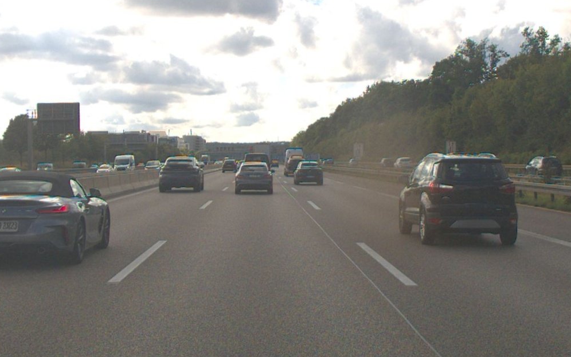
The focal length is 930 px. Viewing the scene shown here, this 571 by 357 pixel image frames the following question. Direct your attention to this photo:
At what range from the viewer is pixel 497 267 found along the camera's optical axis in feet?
43.9

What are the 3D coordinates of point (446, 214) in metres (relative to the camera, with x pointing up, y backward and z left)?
(-0.58, -15.92, -2.76)

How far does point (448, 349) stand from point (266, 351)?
1479 mm

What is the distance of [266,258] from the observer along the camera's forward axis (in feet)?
47.4

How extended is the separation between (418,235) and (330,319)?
1002cm

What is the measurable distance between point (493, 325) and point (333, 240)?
361 inches

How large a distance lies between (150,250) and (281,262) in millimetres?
2813

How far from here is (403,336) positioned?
8177mm

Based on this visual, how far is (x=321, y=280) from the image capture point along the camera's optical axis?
1187 cm

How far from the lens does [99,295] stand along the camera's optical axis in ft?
34.6

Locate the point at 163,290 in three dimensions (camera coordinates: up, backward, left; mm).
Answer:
(-1261, -10995, 1443)

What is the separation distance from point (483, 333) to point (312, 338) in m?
1.57

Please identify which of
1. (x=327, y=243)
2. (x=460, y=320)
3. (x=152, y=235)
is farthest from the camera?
(x=152, y=235)

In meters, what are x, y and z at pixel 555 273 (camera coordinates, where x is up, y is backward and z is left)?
(-1.22, -12.60, -3.65)

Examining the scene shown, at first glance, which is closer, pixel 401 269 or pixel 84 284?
pixel 84 284

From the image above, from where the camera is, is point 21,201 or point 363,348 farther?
point 21,201

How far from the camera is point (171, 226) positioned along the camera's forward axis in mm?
21553

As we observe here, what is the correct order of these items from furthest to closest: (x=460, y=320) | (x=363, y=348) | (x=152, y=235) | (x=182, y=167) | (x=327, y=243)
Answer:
(x=182, y=167)
(x=152, y=235)
(x=327, y=243)
(x=460, y=320)
(x=363, y=348)

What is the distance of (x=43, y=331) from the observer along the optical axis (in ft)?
27.2

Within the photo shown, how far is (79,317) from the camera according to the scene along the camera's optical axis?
353 inches

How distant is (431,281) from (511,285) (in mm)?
1016

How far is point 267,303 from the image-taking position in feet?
32.8

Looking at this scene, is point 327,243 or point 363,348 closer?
point 363,348
